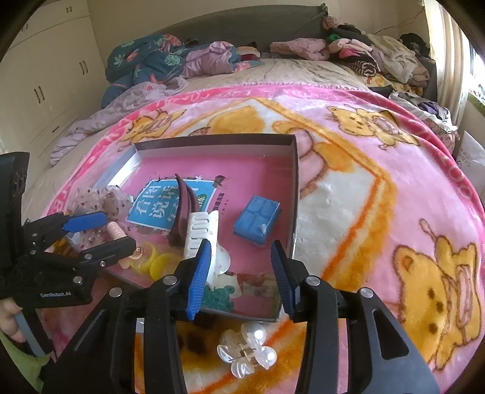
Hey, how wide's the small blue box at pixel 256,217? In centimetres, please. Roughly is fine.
About 3 centimetres
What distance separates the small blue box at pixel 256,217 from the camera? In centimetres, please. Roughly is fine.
About 17 centimetres
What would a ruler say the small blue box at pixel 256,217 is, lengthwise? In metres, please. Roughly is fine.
About 0.04 metres
